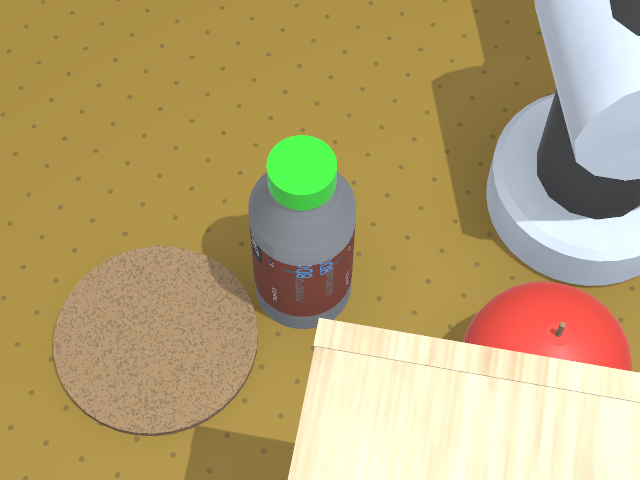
The real-world distance between the bottle seen at x=302, y=234 and the coaster seen at x=155, y=340 is approximately 113 mm.
Looking through the camera, the coaster seen at x=155, y=340 is about 602 mm away.
The depth at point x=407, y=99 is 676 mm.
The z-distance from the camera to the bottle seen at x=302, y=234 is 532 mm.
Seen from the camera, point x=574, y=56 lies at a depth of 507 mm.
